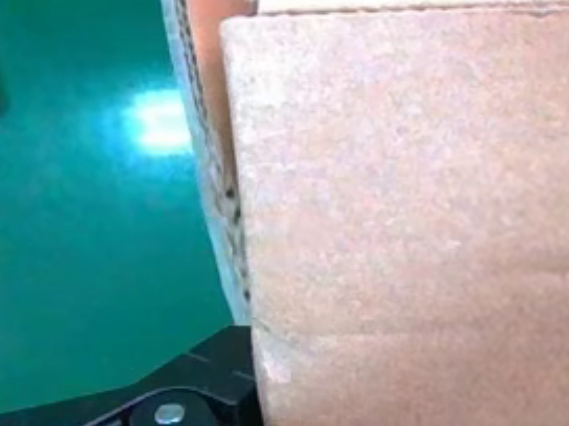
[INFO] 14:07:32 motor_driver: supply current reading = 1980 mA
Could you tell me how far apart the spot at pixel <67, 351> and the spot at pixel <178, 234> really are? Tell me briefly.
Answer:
Around 28.6 centimetres.
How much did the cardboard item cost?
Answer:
I can't tell its price from the photo.
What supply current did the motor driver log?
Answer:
The motor driver logged a supply current of 1980 mA.
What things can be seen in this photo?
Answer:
A cardboard box, a shiny green surface and part of a black gripper
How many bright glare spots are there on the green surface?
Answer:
One
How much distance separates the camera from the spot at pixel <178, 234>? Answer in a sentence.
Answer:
The spot at pixel <178, 234> sits about 125.3 centimetres away.
